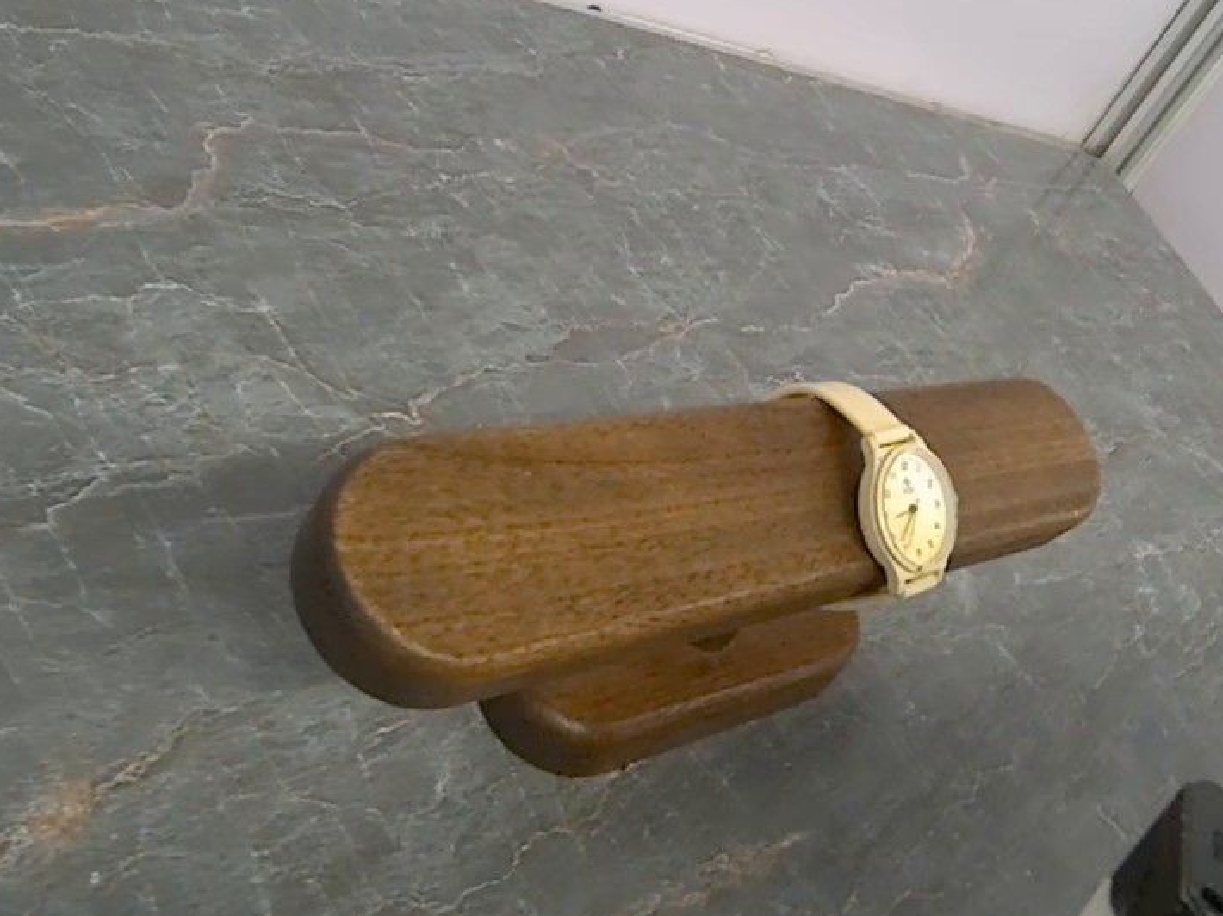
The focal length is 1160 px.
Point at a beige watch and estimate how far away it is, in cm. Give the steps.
Position in the image: (903, 503)
Edge pixels: (832, 381), (943, 575)
Apparent span = sqrt((943 - 832)**2 + (575 - 381)**2) = 224 px
True span ~ 5.6 cm
Distance = focal length * true span / apparent span = 1160 * 5.6 / 224 = 29.0 cm
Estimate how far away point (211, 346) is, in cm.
33.3
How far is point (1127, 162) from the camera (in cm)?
85.6
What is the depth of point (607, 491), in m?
0.25
